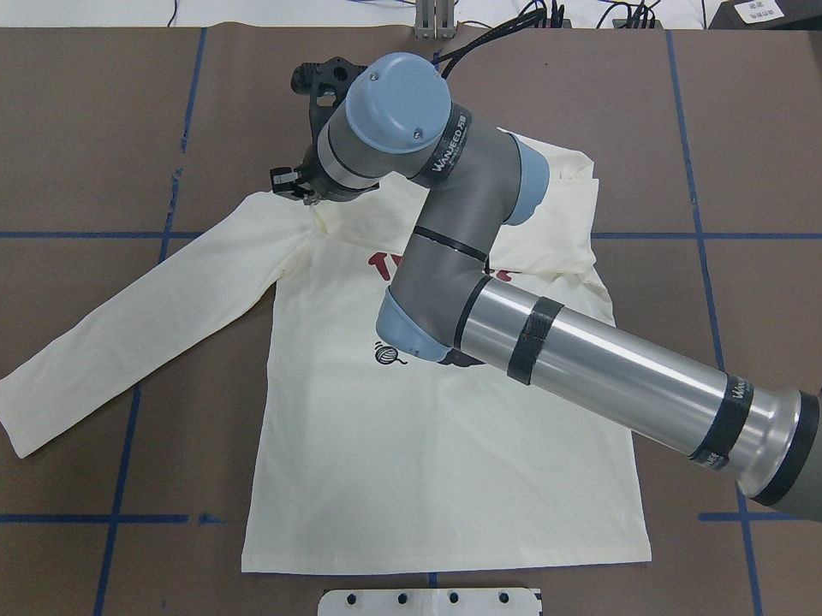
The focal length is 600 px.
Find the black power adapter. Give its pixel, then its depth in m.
(733, 14), 1.125 m
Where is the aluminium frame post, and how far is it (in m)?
(434, 20), 0.993 m
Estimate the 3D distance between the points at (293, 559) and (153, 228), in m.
0.52
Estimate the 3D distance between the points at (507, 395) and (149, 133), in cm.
70.5
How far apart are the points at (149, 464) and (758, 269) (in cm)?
89.5
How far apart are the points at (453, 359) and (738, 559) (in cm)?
43.4
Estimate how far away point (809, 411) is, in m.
0.45
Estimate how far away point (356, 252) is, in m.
0.89
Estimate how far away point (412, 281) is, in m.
0.54
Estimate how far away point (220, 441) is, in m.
0.79
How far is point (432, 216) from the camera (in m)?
0.53
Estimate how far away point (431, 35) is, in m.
1.02
